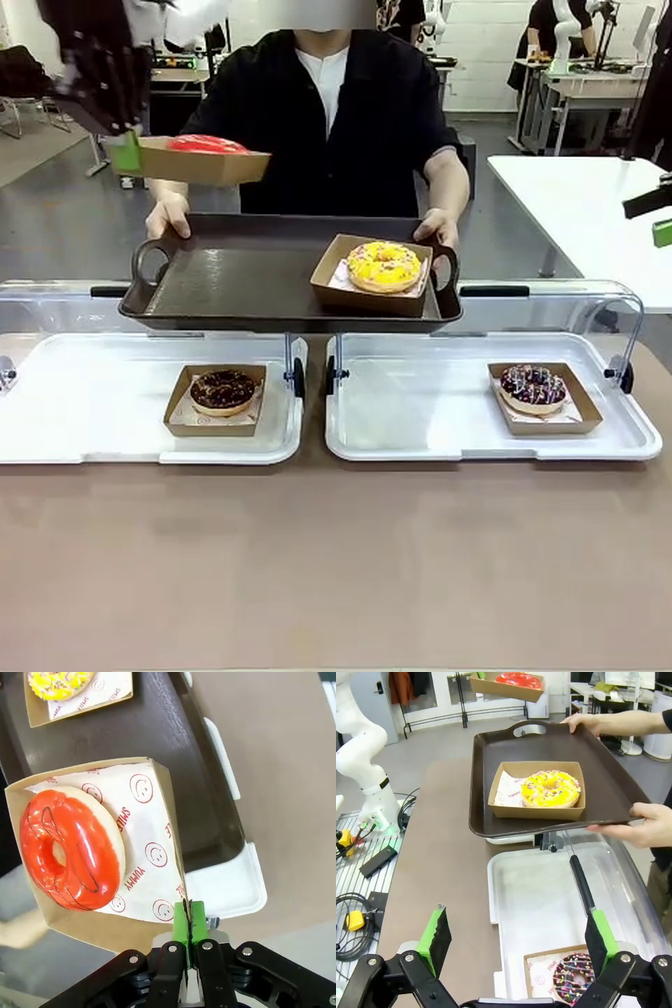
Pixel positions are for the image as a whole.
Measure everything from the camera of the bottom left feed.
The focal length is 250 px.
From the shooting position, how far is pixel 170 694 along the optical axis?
389mm

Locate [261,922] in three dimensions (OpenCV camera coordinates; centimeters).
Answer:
(25.0, 21.6, 61.7)

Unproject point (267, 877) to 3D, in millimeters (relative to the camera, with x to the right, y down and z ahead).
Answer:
(234, 87, 566)

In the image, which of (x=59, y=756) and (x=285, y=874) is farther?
(x=285, y=874)

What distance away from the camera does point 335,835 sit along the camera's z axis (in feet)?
1.676

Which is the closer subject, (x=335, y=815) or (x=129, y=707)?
(x=129, y=707)

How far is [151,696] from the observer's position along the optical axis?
0.394 meters

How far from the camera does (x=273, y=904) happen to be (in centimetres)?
59.4

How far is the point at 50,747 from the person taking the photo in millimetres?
453

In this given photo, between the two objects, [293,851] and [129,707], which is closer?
[129,707]

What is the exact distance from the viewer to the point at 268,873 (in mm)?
562

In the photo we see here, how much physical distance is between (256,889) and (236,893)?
0.161ft

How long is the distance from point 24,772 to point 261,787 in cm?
50.6

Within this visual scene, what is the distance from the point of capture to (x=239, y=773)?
48.4 centimetres

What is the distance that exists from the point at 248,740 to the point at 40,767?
42.9 cm

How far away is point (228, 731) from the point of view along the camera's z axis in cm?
45.6

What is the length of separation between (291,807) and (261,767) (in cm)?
11.0
